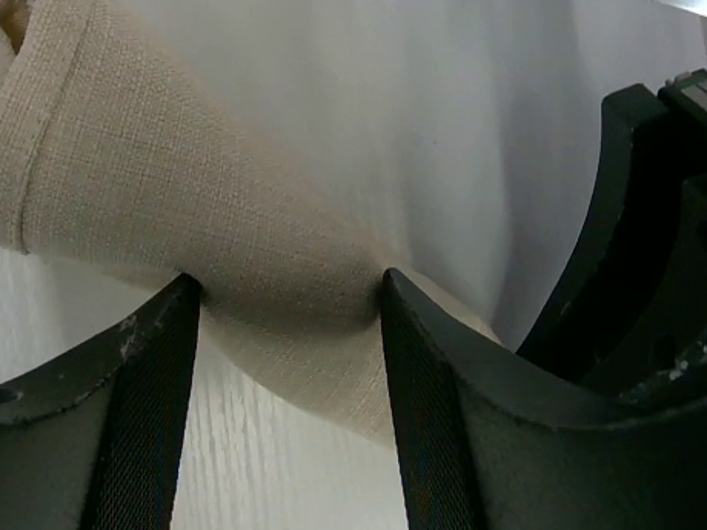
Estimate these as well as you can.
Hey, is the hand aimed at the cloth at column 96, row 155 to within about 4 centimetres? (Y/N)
N
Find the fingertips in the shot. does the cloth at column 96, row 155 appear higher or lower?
higher
